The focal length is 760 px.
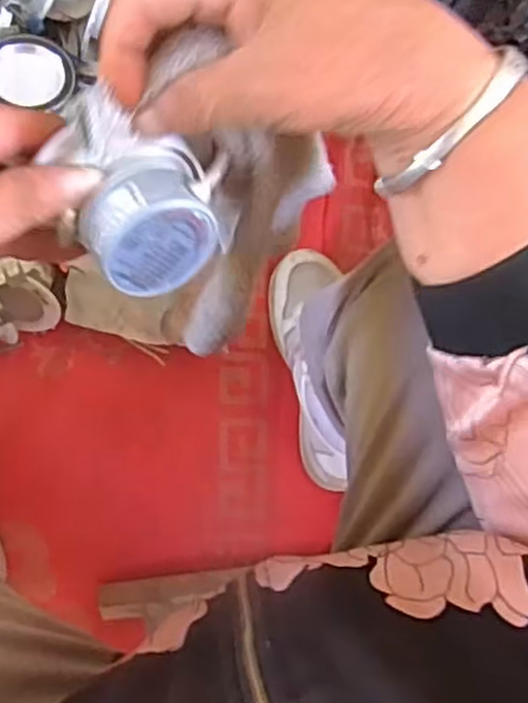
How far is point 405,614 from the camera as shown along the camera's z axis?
0.909 feet

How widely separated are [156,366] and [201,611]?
49.5cm

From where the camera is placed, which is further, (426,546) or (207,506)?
(207,506)

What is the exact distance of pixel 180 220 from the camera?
0.924 ft

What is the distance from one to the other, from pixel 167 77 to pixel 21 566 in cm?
63.7

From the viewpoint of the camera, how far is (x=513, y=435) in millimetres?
311

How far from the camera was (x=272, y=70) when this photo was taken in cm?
24.3

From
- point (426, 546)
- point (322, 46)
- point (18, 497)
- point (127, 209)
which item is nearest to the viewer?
point (322, 46)

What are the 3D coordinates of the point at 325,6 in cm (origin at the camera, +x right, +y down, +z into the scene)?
(1.9, -10.9, 23.6)

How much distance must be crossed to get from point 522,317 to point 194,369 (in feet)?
1.778

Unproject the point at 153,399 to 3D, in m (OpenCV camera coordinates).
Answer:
(-0.120, 0.049, 0.800)

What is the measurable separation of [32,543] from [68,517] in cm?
4.5

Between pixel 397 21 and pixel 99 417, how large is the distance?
62.3 centimetres

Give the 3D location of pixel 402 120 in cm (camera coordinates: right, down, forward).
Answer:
(4.5, -7.7, 25.4)

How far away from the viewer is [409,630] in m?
0.267

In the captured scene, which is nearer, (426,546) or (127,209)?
(127,209)

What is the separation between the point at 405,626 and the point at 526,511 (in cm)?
7.9

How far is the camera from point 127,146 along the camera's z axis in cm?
27.6

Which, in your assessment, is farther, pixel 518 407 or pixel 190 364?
pixel 190 364

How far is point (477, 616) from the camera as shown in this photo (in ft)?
0.895

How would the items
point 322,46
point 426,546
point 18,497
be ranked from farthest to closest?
point 18,497, point 426,546, point 322,46

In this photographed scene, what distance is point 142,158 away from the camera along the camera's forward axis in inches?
11.33

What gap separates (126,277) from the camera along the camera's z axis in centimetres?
29.1
